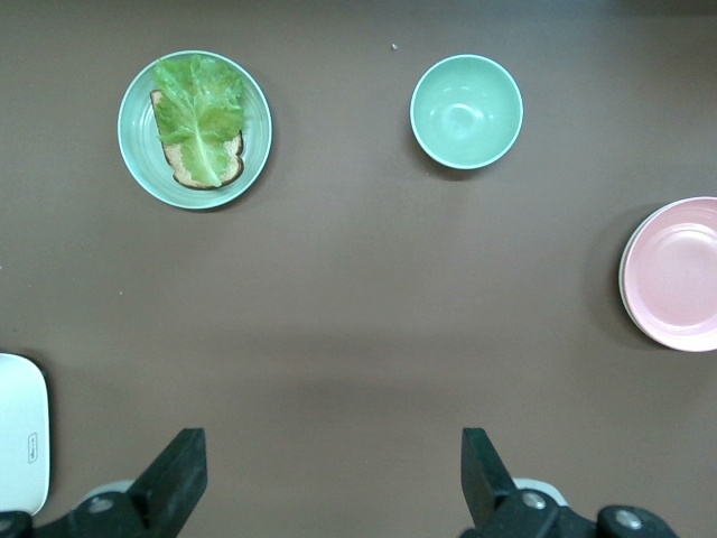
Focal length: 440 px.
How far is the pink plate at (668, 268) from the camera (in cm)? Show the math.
Real size: about 18.0 cm
Opposite edges: (668, 205), (668, 345)
Size in the image = 345 - 205 = 140 px
Distance = focal length * real size / size in the image = 440 * 18.0 / 140 = 56.6 cm
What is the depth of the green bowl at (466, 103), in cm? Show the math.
Real size: about 13.6 cm
Opposite edges: (466, 55), (466, 168)
Size in the image = 168 - 55 = 113 px
Distance = focal length * real size / size in the image = 440 * 13.6 / 113 = 53.0 cm
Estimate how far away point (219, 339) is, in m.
0.595
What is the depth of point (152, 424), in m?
0.606
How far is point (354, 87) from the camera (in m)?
0.568
